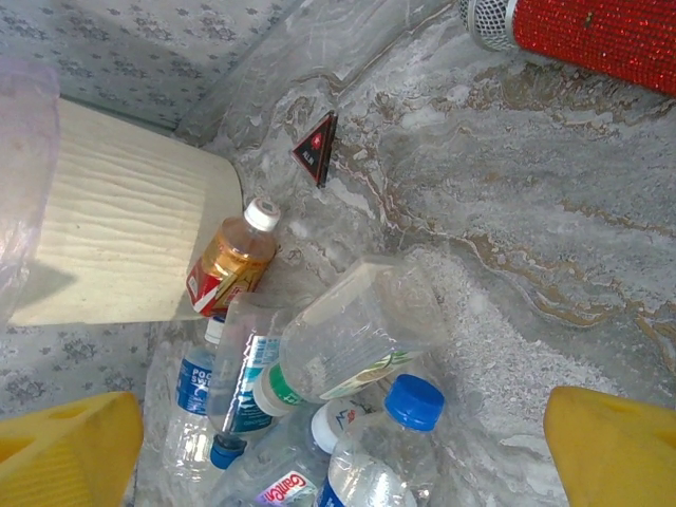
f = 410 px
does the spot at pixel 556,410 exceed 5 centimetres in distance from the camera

yes

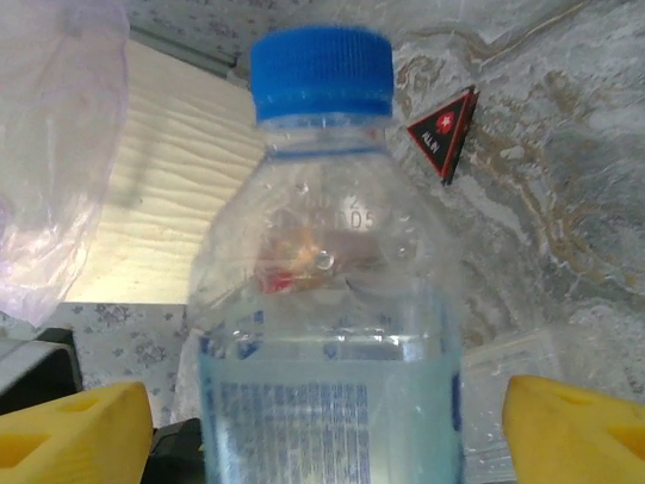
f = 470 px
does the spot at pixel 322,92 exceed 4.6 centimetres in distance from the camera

yes

